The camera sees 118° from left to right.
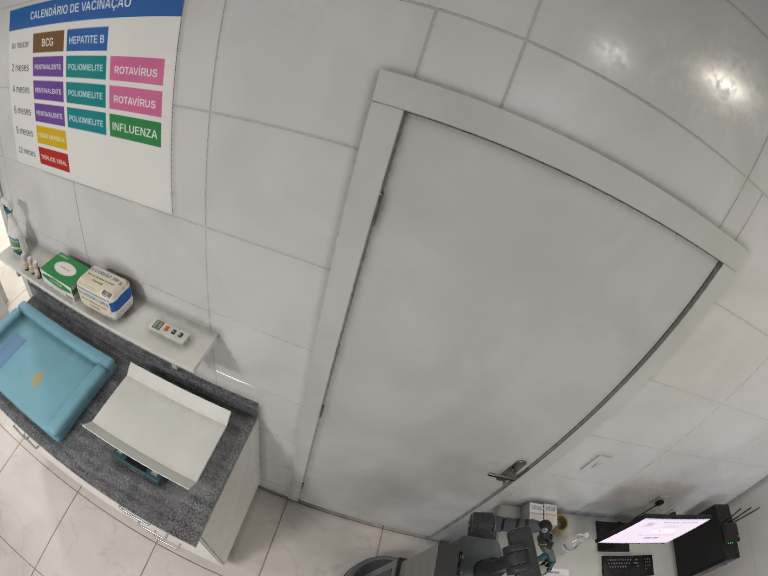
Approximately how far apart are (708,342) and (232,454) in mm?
1623

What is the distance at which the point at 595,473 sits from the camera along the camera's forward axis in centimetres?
122.7

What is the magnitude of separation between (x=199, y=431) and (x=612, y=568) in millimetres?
1976

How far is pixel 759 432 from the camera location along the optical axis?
3.098 feet

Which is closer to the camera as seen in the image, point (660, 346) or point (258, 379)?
point (660, 346)

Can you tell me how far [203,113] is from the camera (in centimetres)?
71.4

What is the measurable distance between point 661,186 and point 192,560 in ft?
8.080

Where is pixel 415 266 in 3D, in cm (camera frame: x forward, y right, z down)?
(84.6, 7.2, -4.9)

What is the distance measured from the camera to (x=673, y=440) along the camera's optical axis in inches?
40.99

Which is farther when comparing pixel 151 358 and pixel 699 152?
pixel 151 358

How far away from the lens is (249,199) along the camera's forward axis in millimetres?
825

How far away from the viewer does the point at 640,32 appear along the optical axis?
17.69 inches

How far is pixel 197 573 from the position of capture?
1.391 m

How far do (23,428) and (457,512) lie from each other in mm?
2020

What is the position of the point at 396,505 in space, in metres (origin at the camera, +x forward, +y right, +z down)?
(1.676, 0.064, 1.107)

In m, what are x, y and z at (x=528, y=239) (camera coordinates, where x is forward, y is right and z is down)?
(0.749, 0.308, -0.103)

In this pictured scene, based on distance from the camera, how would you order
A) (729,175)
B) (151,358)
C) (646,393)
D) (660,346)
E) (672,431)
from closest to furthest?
(729,175)
(660,346)
(646,393)
(672,431)
(151,358)

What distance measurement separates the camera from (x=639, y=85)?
0.508m

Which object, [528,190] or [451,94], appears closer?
[451,94]

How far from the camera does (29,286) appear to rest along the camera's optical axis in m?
1.322

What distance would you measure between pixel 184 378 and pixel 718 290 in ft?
5.967

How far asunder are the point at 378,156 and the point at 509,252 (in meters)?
0.345

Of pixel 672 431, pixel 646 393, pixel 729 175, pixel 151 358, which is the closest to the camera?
pixel 729 175
